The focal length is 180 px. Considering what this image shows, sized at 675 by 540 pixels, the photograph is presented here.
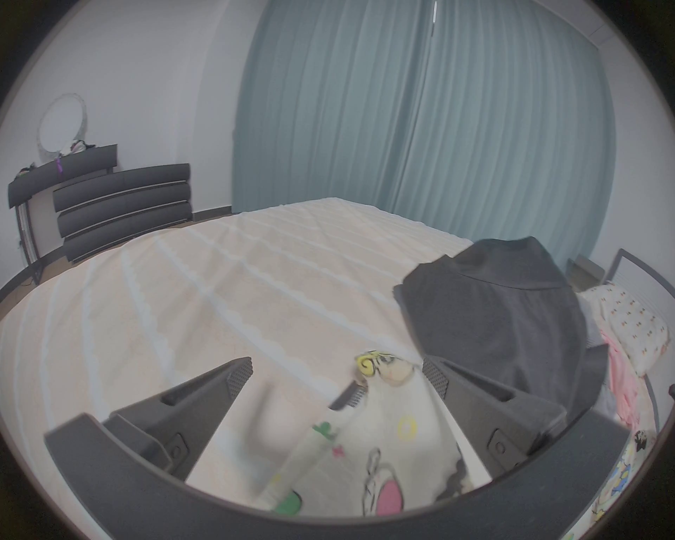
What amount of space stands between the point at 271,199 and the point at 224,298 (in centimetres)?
162.4

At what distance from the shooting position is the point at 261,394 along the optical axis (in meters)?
0.11

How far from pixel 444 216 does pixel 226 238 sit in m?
1.24

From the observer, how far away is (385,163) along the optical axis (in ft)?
3.58

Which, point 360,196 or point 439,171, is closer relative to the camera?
point 439,171

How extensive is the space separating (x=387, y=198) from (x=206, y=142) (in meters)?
1.69

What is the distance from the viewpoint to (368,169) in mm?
1163

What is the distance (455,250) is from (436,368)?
604 mm

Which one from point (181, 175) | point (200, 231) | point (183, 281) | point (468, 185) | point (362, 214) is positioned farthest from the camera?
point (181, 175)

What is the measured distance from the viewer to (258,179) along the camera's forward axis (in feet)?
5.06

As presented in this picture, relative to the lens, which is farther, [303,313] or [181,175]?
[181,175]

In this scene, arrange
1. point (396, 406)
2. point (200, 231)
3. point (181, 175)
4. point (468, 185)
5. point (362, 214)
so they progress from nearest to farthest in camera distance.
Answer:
point (396, 406)
point (200, 231)
point (362, 214)
point (468, 185)
point (181, 175)

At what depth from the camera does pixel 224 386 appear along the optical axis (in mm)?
65

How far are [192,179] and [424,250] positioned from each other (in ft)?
6.36

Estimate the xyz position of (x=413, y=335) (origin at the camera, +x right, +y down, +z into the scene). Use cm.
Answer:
(8.8, 7.5, 19.2)

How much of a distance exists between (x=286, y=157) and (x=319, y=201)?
889mm

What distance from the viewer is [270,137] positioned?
4.346 feet

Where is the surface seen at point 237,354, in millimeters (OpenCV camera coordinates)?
(-85, 72, 136)

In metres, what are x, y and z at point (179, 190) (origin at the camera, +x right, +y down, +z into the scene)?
(-1.398, -0.701, 1.229)

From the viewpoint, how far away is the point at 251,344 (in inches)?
5.82

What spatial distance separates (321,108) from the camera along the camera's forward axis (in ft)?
3.55

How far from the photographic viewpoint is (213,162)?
1.40 meters

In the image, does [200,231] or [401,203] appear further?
[401,203]
